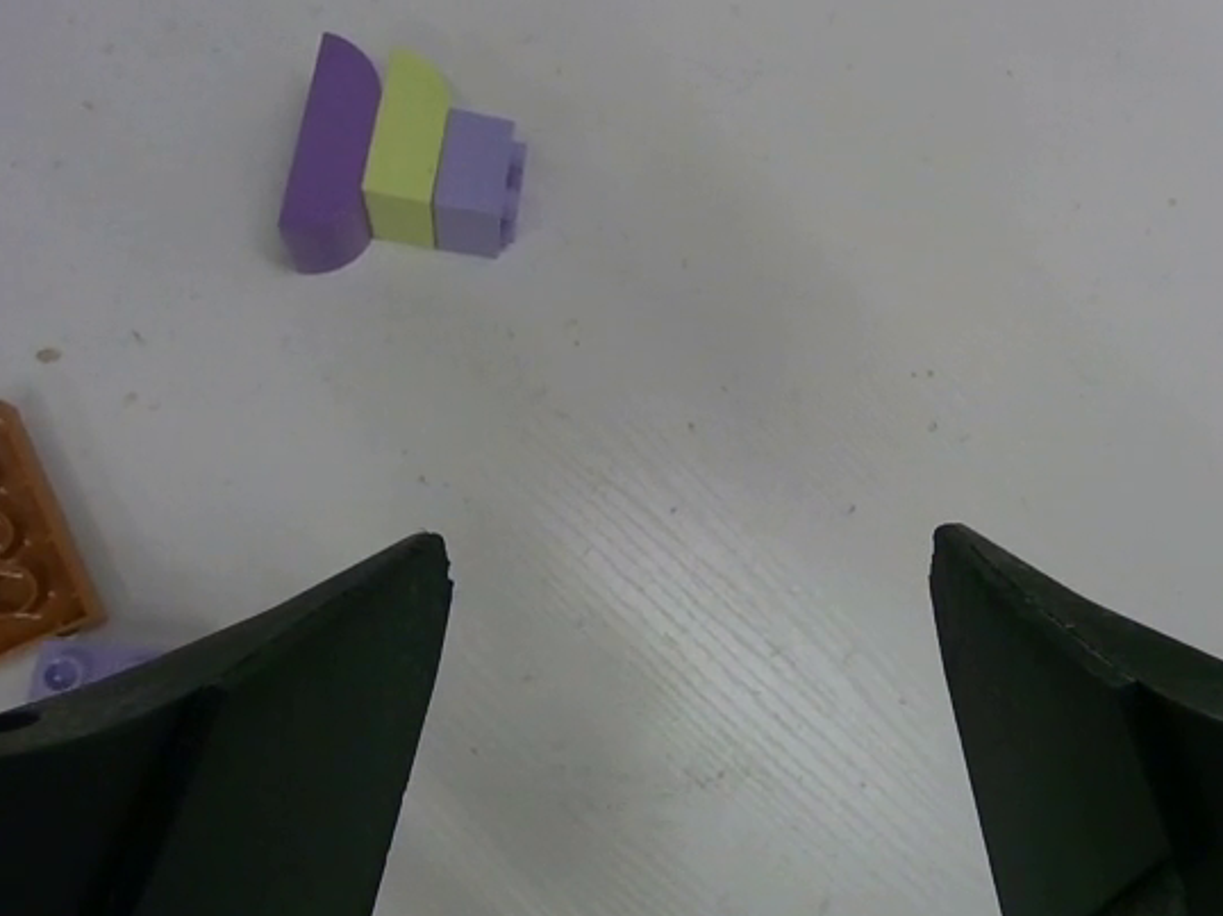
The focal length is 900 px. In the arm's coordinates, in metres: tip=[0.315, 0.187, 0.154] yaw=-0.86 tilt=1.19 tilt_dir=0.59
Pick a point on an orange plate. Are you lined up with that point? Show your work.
Orange plate: pixel (30, 533)
Going straight down, the gripper lands at: (589, 624)
Error right in the picture ≈ -0.147 m
Error up in the picture ≈ 0.020 m
Picture right, in the arm's axes = (cos(yaw), sin(yaw)) = (cos(-0.86), sin(-0.86)) = (0.652, -0.758)
Picture up, in the arm's axes = (-sin(yaw), cos(yaw)) = (0.758, 0.652)
Move = error right × picture right + error up × picture up = -0.147 × (0.652, -0.758) + 0.020 × (0.758, 0.652) = (-0.081, 0.124) m
Goal = tip + move = (0.315, 0.187) + (-0.081, 0.124) = (0.234, 0.311) m
Length of the move = √((-0.081)² + 0.124²) = 0.148 m
Lined up (within 0.02 m)? 0.148 ≥ 0.02, so no
